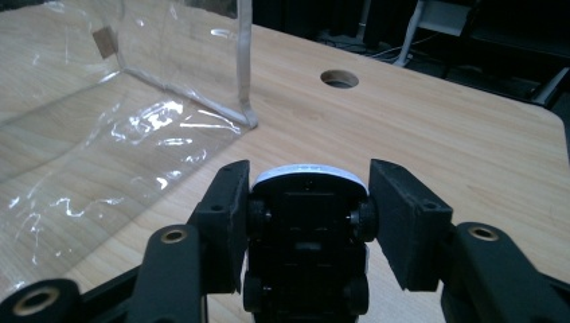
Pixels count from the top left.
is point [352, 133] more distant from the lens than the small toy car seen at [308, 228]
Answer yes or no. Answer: yes
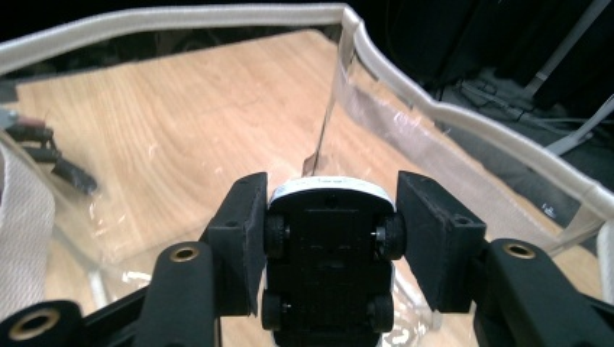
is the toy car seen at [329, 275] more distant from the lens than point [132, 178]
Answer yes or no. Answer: no
